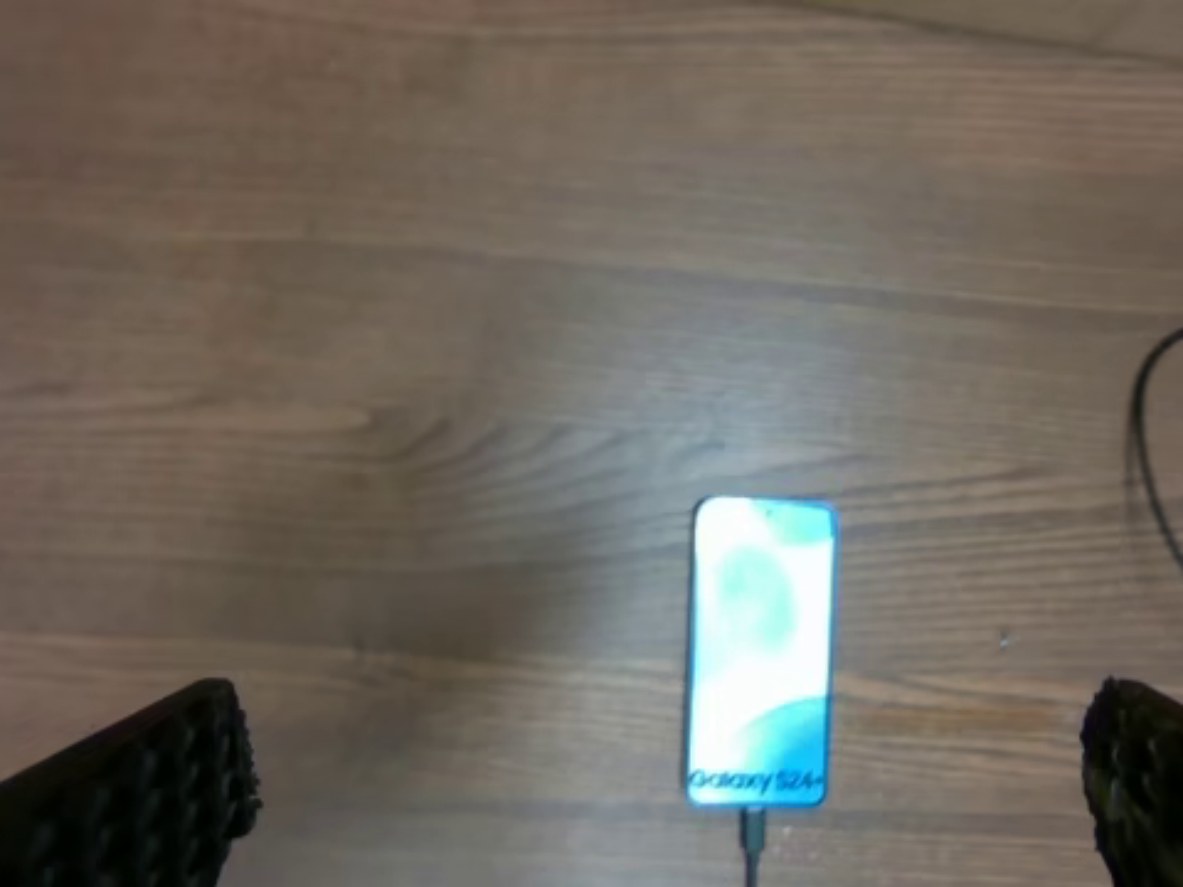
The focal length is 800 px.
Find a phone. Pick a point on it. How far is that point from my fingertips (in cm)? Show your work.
Where the fingertips would meet: pixel (640, 728), depth ≈ 9.5 cm
Phone: pixel (762, 577), depth ≈ 42.2 cm
Forward = object depth - fingertip depth = 42.2 - 9.5 = 32.7 cm
Right of the fingertips ≈ 6.1 cm
Down from the fingertips ≈ 3.6 cm
Total distance = √(forward² + right² + down²) = √(32.7² + 6.1² + 3.6²) = 33.5 cm
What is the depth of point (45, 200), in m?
0.40
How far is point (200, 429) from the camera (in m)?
0.40
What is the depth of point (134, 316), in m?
0.40
